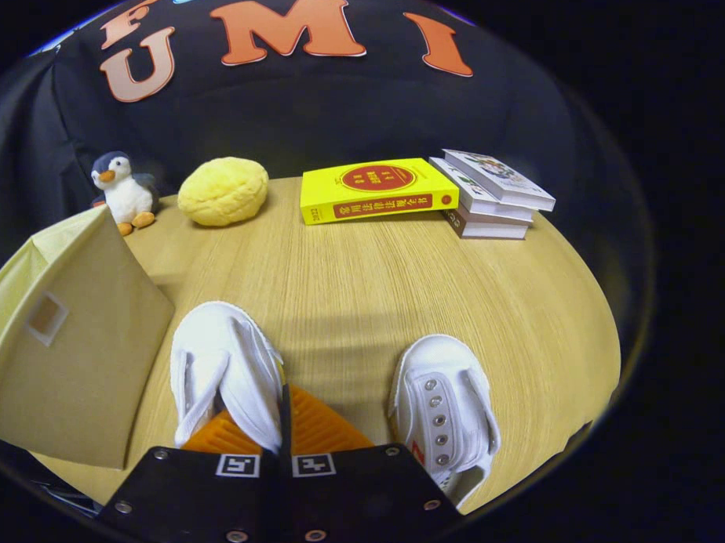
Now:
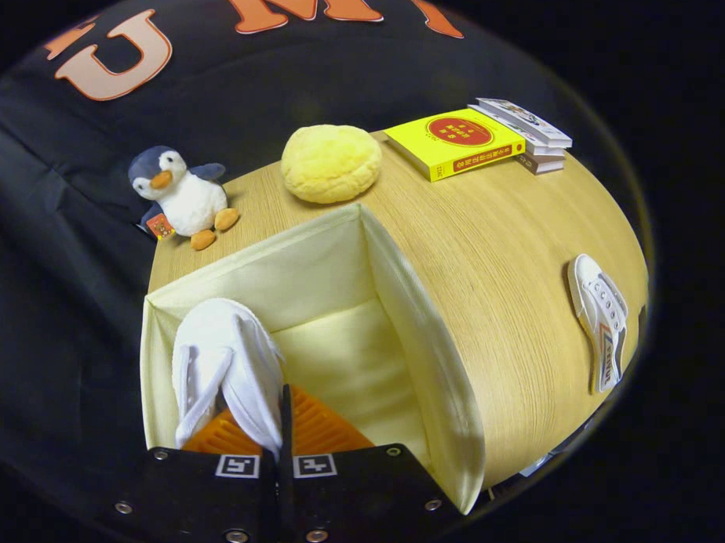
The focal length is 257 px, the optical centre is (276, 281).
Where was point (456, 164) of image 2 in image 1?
[338, 208]
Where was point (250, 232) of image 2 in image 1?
[150, 234]
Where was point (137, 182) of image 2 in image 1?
[93, 173]
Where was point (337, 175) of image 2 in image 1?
[203, 200]
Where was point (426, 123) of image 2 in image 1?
[353, 167]
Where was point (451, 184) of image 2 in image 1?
[325, 230]
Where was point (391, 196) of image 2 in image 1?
[257, 230]
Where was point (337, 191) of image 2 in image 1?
[204, 214]
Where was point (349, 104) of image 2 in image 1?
[304, 147]
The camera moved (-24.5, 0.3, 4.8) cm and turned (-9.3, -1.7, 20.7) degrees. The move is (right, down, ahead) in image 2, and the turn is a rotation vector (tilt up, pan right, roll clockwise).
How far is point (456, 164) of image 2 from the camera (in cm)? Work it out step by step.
Same point in image 1: (338, 208)
Lens distortion: too large to triangulate
Depth by eye ≈ 29.5 cm
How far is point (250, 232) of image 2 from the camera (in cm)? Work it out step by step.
Same point in image 1: (150, 234)
Lens distortion: too large to triangulate
Depth by eye ≈ 42.8 cm
